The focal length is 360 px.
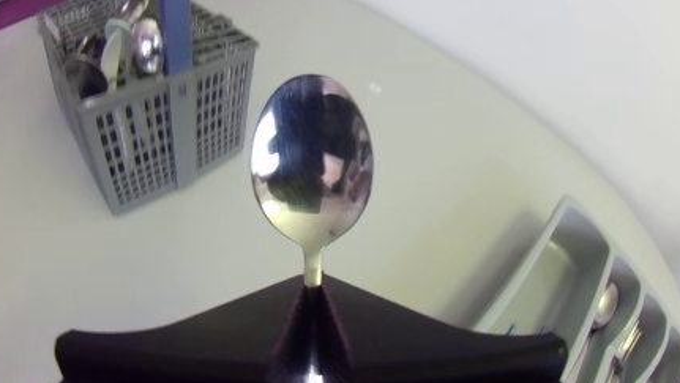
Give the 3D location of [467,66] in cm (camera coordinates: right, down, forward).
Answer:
(25.8, -24.7, 65.6)

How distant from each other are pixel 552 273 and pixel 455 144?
0.673 feet

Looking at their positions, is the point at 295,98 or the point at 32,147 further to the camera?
the point at 32,147

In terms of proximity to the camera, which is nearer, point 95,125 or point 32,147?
point 95,125

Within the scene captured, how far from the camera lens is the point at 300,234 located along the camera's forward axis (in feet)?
0.32

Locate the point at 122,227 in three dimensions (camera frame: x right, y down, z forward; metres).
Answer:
(-0.179, 0.031, 0.257)

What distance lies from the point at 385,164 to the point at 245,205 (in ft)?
0.53

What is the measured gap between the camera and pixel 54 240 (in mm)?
227

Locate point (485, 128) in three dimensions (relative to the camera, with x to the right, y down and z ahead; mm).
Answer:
(218, -93, 500)

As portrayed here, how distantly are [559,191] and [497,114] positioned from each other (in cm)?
16.7

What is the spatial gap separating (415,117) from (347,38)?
0.720 feet

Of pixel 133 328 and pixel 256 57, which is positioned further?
pixel 256 57

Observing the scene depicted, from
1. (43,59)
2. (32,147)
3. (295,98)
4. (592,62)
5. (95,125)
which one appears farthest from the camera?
(592,62)

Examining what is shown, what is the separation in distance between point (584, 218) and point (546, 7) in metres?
0.39

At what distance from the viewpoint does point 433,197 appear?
0.37m

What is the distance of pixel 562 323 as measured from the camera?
28.1cm

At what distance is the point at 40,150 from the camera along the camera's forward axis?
0.28m

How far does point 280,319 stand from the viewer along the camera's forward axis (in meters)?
0.07

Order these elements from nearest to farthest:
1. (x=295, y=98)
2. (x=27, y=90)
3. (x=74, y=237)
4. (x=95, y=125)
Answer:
(x=295, y=98) → (x=95, y=125) → (x=74, y=237) → (x=27, y=90)

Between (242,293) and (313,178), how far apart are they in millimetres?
190

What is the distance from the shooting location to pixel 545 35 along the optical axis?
0.52 m

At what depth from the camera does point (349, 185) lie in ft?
0.32

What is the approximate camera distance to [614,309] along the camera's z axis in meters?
0.30
